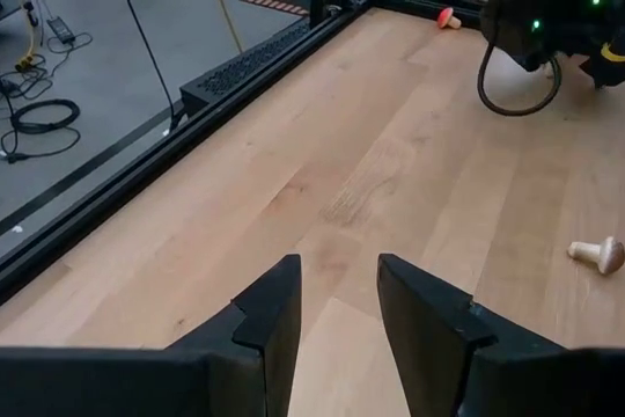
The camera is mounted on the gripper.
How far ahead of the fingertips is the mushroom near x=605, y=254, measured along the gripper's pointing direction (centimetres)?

16.4

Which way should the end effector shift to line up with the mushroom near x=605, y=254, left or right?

right

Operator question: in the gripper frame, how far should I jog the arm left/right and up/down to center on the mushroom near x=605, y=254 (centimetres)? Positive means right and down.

22.1, 7.3

